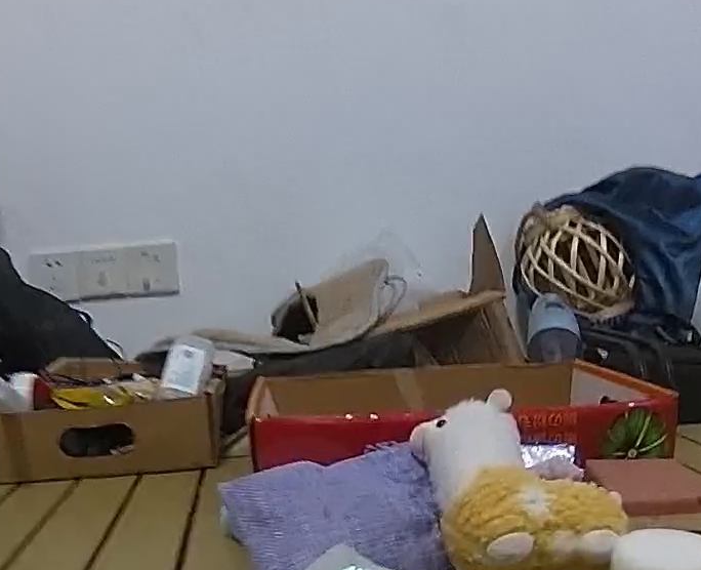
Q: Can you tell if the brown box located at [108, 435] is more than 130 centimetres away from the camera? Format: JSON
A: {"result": false}
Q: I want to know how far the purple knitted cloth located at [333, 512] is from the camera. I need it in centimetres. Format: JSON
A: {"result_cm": 37.3}
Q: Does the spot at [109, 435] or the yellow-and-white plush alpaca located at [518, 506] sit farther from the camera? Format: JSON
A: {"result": "spot at [109, 435]"}
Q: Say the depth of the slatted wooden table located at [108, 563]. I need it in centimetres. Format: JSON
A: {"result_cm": 44.2}
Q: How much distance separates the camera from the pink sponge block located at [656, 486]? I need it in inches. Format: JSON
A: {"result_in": 17.6}
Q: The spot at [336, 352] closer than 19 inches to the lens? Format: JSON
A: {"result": false}
